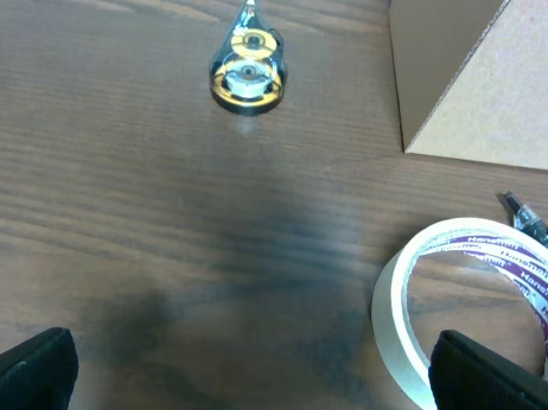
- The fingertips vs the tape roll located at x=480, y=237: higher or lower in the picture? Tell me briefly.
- The fingertips are lower in the picture.
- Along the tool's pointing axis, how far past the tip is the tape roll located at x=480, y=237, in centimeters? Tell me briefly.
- Close to 8.8 cm.
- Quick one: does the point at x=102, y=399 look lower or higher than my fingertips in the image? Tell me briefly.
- The point at x=102, y=399 is lower in the image.
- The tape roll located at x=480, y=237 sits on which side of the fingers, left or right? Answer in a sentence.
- For the tape roll located at x=480, y=237, it's right.
